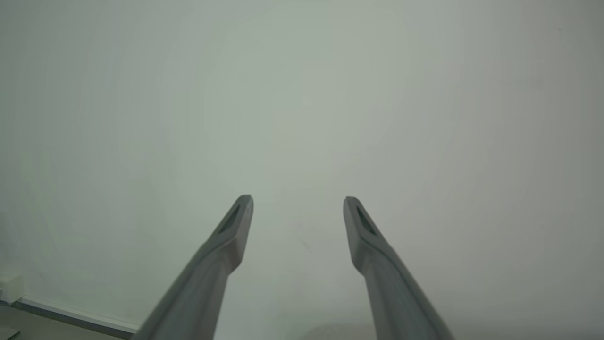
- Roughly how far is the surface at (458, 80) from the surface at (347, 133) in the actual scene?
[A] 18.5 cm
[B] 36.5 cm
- [A]
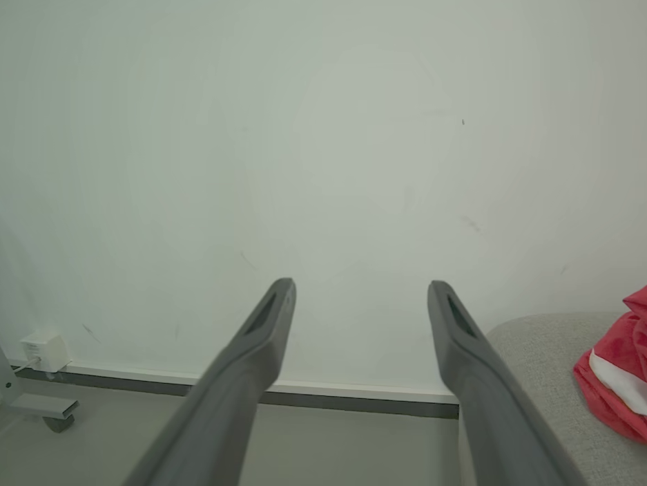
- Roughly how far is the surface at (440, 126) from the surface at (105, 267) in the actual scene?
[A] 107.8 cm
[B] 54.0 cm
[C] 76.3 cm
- [C]
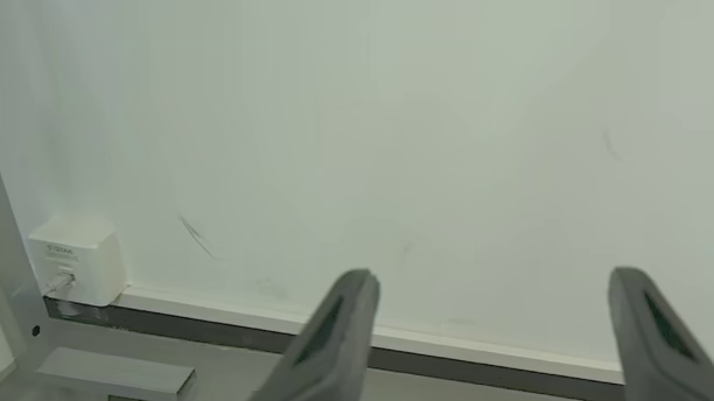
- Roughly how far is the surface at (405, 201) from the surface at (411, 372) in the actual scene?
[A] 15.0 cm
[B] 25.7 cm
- [B]
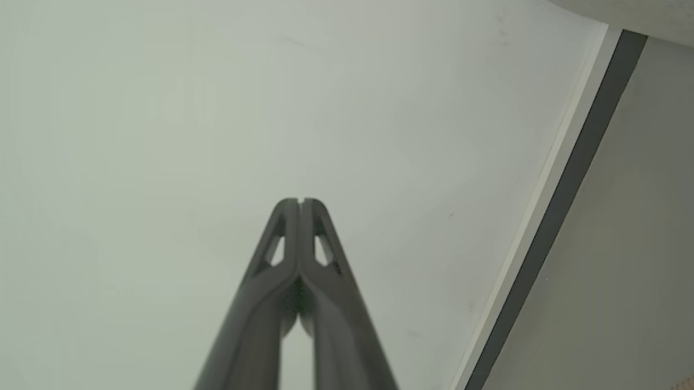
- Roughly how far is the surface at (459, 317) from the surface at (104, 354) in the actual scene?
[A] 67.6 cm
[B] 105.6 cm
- [A]
